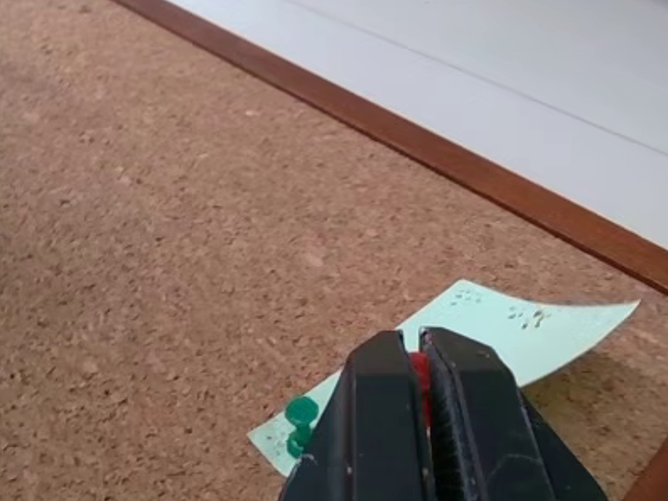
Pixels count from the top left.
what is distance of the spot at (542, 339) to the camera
The spot at (542, 339) has a depth from the camera of 15.2 centimetres.
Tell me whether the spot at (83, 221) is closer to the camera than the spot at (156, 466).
No.
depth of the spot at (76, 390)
The camera is separated from the spot at (76, 390) by 13.9 centimetres.
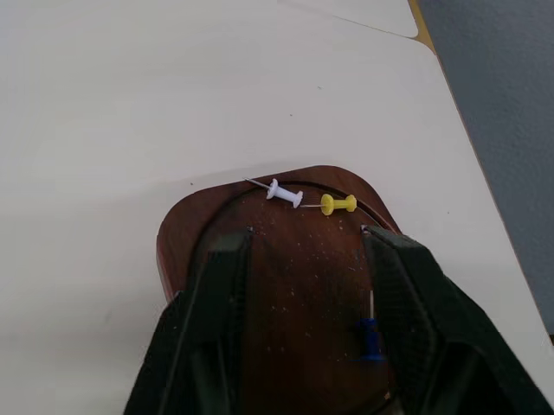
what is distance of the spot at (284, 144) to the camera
The spot at (284, 144) has a depth from the camera of 16.4 centimetres.
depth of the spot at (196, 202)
The camera is separated from the spot at (196, 202) by 12.4 centimetres.
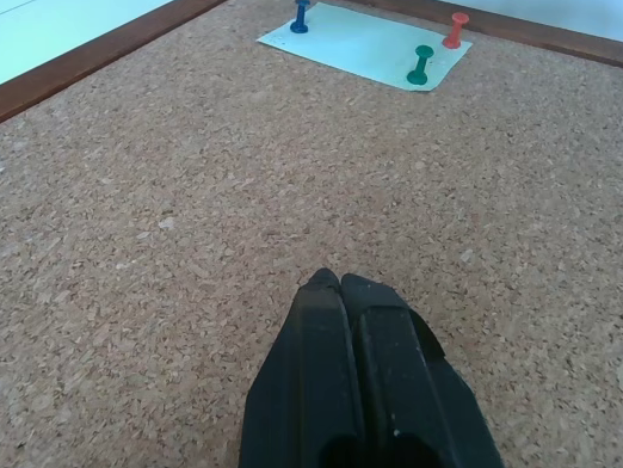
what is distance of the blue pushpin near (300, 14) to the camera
The blue pushpin near (300, 14) has a depth from the camera of 20.3 centimetres.
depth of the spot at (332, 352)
The camera is separated from the spot at (332, 352) by 6.8 centimetres.
